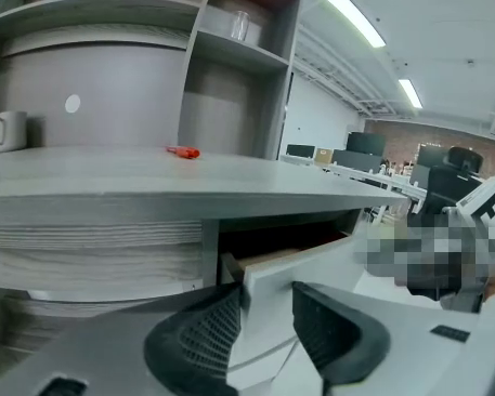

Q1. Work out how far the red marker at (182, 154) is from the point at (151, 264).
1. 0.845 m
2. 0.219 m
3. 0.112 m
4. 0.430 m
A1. 3.

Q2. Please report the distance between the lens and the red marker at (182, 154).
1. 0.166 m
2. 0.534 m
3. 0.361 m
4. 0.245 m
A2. 1.

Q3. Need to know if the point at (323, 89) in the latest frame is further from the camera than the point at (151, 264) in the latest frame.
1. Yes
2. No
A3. 1.

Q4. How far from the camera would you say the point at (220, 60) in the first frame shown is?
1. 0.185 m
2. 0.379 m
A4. 2.

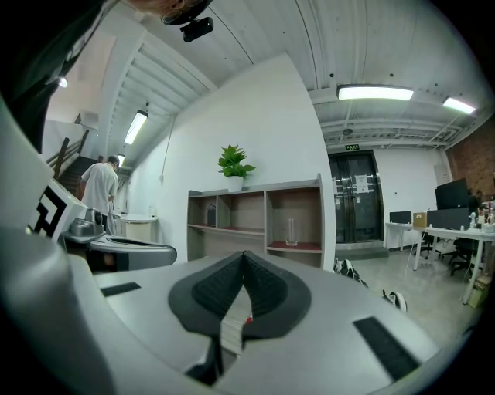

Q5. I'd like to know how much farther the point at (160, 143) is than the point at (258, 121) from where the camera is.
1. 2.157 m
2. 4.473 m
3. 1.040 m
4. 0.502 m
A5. 3.

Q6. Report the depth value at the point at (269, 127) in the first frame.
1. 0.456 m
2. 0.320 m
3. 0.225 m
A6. 1.

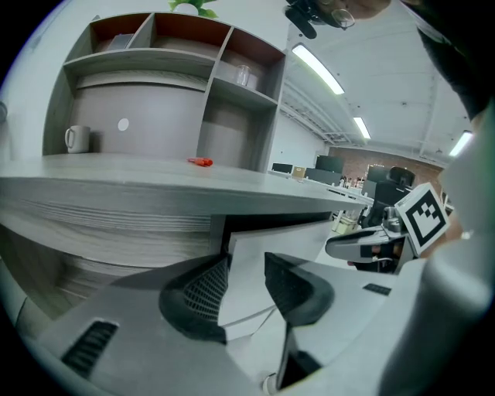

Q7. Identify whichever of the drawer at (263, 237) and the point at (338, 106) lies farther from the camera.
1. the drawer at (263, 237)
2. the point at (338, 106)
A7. 2.

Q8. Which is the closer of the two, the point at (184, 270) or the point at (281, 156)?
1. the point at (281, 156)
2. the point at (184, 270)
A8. 2.

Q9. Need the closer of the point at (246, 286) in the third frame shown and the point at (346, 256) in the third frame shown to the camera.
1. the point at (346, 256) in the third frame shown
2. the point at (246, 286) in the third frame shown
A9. 2.

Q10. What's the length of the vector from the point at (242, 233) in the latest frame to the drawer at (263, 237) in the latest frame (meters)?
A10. 0.020 m.

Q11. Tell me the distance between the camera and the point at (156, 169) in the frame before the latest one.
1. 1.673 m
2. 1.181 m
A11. 1.

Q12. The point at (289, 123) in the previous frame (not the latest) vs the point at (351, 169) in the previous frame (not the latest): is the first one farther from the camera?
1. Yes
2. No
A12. 2.

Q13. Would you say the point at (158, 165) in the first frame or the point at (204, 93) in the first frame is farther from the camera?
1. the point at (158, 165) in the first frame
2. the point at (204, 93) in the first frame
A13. 2.

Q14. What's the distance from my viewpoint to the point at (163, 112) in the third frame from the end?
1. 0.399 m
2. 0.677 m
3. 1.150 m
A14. 1.

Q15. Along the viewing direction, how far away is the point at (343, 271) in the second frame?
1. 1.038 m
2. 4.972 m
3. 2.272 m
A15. 1.

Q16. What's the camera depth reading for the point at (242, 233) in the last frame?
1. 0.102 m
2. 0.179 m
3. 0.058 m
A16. 1.

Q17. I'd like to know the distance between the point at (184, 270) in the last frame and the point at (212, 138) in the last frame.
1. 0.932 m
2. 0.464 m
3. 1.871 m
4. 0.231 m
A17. 2.

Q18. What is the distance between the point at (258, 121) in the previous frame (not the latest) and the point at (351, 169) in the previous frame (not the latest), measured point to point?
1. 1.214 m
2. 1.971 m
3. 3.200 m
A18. 3.

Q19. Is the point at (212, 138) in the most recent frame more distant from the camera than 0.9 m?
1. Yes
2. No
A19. 2.

